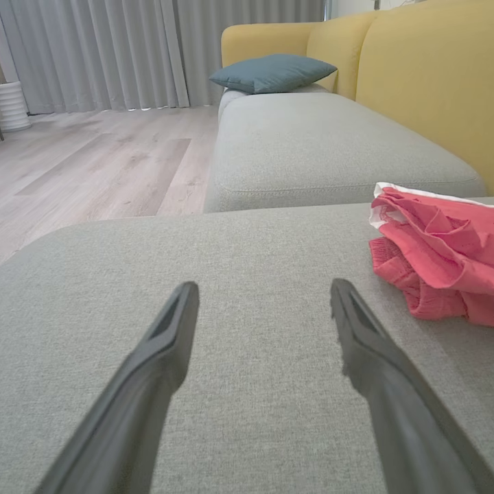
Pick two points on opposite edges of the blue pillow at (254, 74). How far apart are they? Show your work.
Real size ≈ 65.9 cm
Edges: (209, 78), (336, 69)
Size in pixels = √((336 − 209)² + (78 − 69)²) = 127 px
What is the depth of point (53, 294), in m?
0.316
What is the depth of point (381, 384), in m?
0.072
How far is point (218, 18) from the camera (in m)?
3.119
